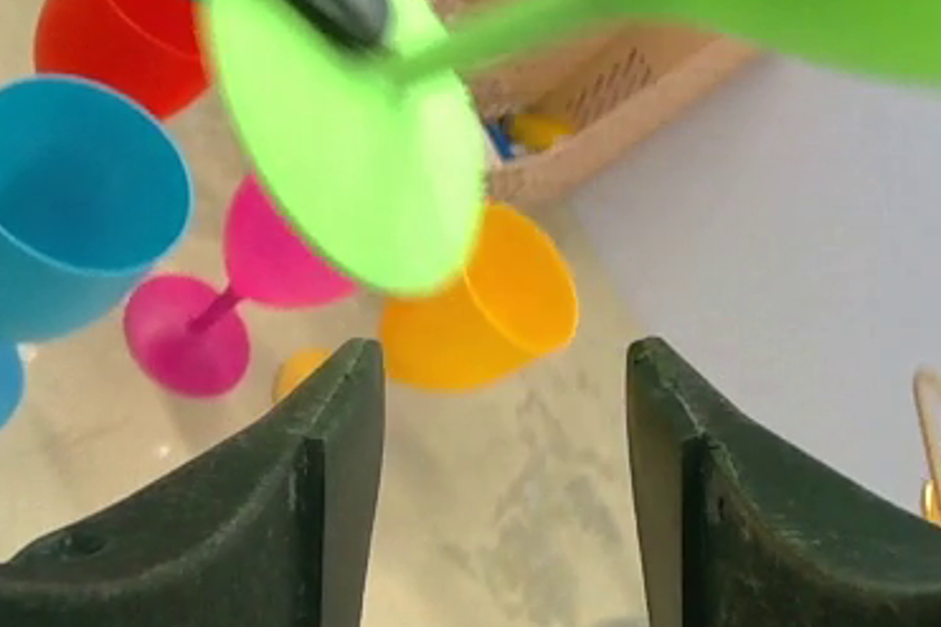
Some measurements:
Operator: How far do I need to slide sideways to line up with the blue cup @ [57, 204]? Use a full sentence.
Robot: The lateral offset of the blue cup @ [57, 204] from the gripper fingertips is 18.2 cm to the left.
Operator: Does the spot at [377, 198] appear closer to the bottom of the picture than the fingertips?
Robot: No.
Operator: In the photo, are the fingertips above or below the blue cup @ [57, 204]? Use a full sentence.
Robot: In the photo, the fingertips are below the blue cup @ [57, 204].
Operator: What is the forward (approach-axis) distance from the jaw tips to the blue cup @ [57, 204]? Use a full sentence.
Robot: The forward distance from the fingertips along the tool axis to the blue cup @ [57, 204] is 18.4 cm.
